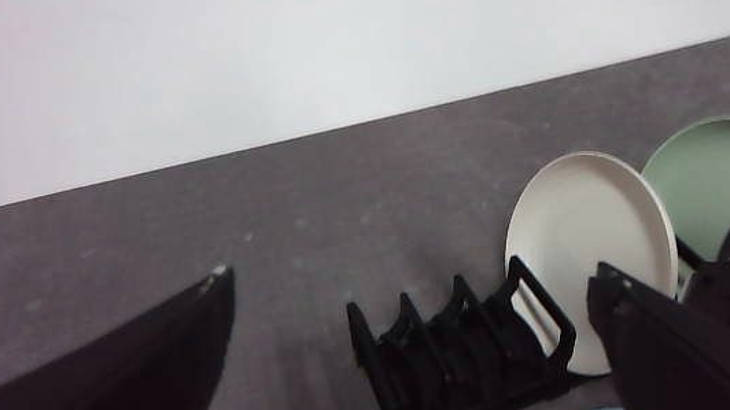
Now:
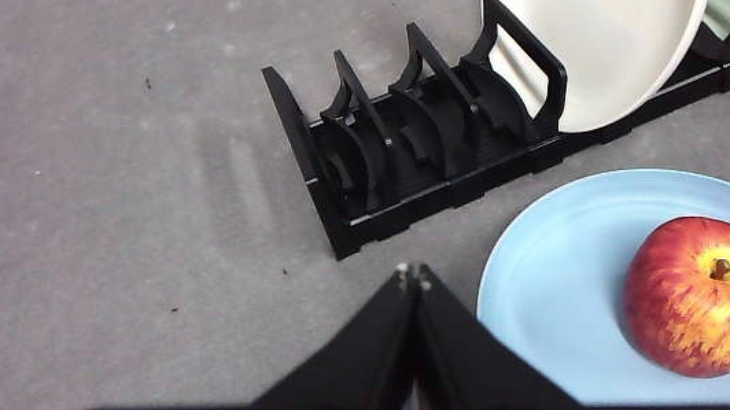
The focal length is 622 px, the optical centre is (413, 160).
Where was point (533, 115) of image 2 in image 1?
[547, 355]
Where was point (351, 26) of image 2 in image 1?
[397, 252]
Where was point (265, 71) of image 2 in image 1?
[349, 306]
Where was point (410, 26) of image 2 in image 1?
[457, 278]
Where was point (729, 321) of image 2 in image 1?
out of view
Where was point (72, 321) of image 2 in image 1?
out of view
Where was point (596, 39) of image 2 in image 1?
hidden
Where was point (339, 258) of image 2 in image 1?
out of view
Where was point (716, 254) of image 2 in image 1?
out of view
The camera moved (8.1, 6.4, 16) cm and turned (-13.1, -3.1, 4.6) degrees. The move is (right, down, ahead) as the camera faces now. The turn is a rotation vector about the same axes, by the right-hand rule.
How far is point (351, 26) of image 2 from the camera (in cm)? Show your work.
Same point in image 1: (397, 252)
Lens distortion: small
Without the rotation = (397, 252) rotated by (13.1, 3.1, -4.6) degrees = (432, 109)
Parallax in y = 109 - 26 = 83 px
Pixels from centre = 109 - 160 = -51 px
Depth = (focal length * move down - pixels from centre * move ahead) / parallax = (622 * 6.4 - (-51) * 16) / 83 = (3980.8 - (-816)) / 83 = 4796.8 / 83 = 57.8 cm
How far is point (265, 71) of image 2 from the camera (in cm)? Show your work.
Same point in image 1: (349, 306)
Lens distortion: small
Without the rotation = (349, 306) rotated by (13.1, 3.1, -4.6) degrees = (390, 164)
Parallax in x = 390 - 265 = 125 px
Pixels from centre = 390 - 413 = -23 px
Depth = (focal length * move right - pixels from centre * move ahead) / parallax = (622 * 8.1 - (-23) * 16) / 125 = (5038.2 - (-368)) / 125 = 5406.2 / 125 = 43.2 cm
